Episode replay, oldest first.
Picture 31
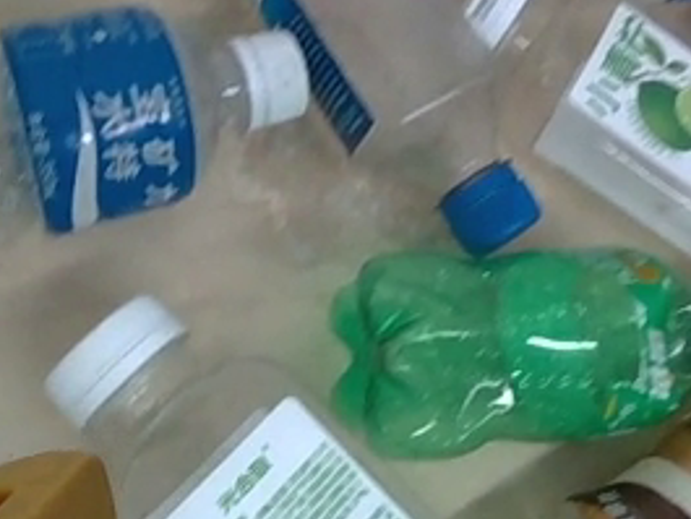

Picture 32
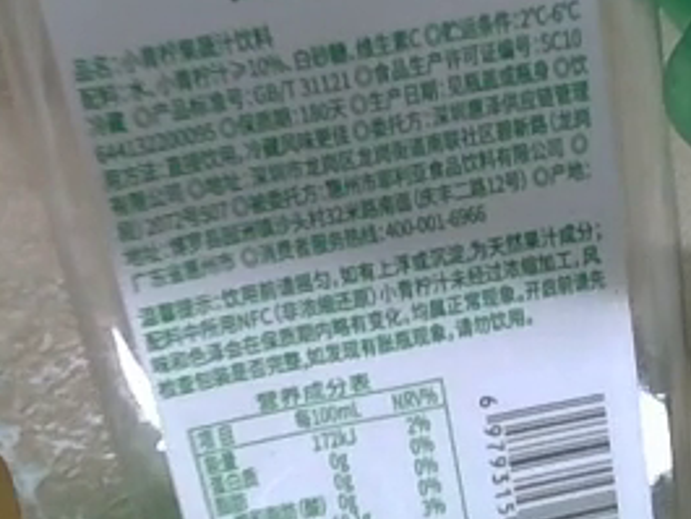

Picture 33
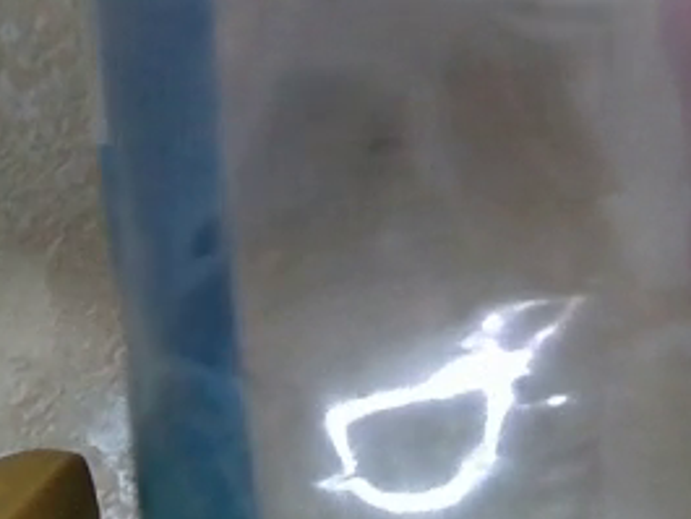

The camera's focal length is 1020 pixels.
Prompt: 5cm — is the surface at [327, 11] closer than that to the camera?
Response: no

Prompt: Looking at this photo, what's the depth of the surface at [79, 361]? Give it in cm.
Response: about 12.8cm

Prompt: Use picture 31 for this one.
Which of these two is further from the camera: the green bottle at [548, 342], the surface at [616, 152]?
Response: the surface at [616, 152]

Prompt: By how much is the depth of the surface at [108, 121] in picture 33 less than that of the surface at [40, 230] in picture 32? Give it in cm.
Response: 2.9cm

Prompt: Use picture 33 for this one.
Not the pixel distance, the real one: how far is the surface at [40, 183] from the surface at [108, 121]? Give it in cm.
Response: about 1.2cm

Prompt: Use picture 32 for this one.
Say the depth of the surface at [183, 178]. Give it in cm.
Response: about 10.2cm

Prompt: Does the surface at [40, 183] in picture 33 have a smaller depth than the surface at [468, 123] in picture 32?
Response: no

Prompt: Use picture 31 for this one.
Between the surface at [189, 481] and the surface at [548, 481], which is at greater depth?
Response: the surface at [548, 481]

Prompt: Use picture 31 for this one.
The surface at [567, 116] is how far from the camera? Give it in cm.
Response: about 35.9cm

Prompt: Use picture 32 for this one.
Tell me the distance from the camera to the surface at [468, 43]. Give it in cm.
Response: about 9.7cm

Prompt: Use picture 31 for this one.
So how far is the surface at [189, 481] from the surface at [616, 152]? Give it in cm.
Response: about 18.4cm

